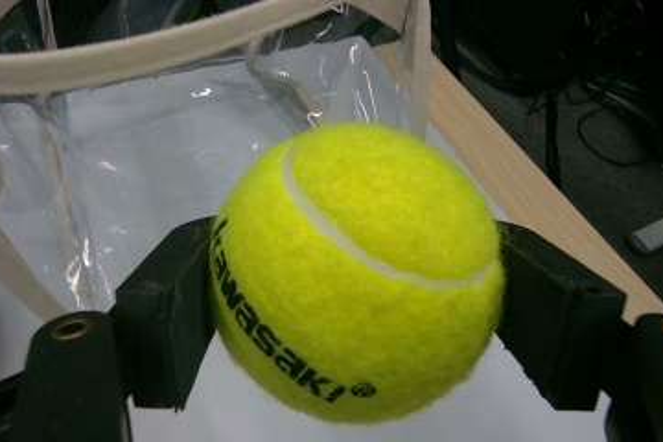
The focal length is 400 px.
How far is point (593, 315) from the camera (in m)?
0.068
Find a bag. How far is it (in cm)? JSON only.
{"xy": [96, 140], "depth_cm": 36.0}
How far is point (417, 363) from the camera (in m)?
0.069
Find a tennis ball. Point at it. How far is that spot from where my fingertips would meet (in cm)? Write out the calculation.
Where the fingertips would meet: pixel (345, 244), depth ≈ 11.2 cm
Tennis ball: pixel (356, 271), depth ≈ 6.7 cm
Ahead = object depth − fingertip depth = 6.7 − 11.2 = -4.5 cm
Right of the fingertips ≈ -0.2 cm
Down from the fingertips ≈ 0.2 cm
Distance = √(ahead² + right² + down²) = √((-4.5)² + (-0.2)² + 0.2²) = 4.5 cm
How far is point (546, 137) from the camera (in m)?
1.385
